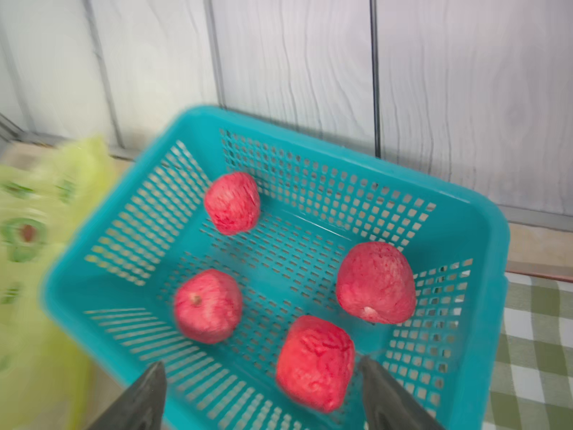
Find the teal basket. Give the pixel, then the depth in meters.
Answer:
(477, 238), 0.219 meters

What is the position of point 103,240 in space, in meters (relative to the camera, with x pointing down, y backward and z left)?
(0.026, -0.237, 0.193)

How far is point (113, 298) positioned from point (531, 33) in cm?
43.5

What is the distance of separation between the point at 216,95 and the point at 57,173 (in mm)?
242

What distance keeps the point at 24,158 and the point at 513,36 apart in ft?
2.38

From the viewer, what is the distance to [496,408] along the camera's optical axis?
0.740 feet

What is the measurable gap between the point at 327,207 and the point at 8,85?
559 mm

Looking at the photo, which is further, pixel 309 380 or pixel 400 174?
pixel 400 174

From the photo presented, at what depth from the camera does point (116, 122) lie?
383mm

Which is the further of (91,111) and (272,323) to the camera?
(91,111)

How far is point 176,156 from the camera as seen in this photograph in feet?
0.96

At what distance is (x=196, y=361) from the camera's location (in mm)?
226

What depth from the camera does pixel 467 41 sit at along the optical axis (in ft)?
0.73

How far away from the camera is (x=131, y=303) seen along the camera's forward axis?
0.26m

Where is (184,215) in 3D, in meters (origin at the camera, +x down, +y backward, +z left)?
(0.001, -0.320, 0.142)

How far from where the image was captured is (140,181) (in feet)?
0.85

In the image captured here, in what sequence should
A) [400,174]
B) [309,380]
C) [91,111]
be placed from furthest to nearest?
[91,111] > [400,174] > [309,380]

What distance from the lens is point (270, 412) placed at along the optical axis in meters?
0.21
